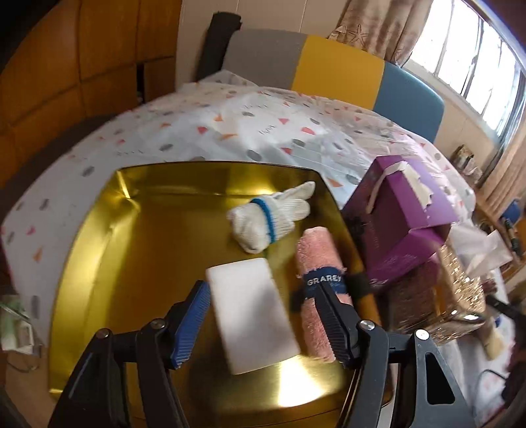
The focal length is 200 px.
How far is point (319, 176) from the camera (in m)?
0.250
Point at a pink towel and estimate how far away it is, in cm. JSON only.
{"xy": [316, 250], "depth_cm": 18.7}
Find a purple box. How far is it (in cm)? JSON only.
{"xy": [402, 233], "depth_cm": 12.7}
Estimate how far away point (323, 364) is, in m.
0.154
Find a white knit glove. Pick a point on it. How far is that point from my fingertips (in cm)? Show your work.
Where the fingertips would meet: pixel (260, 282), depth: about 13.1 cm
White knit glove: pixel (287, 207), depth: about 21.7 cm
Forward = object depth - fingertip depth = 21.7 - 13.1 = 8.6 cm
Right of the fingertips: about 2.9 cm
Down from the fingertips: about -5.9 cm
Distance = sqrt(forward^2 + right^2 + down^2) = sqrt(8.6^2 + 2.9^2 + (-5.9)^2) = 10.8 cm
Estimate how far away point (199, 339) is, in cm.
15.7
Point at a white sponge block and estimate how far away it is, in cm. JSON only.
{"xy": [256, 332], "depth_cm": 14.2}
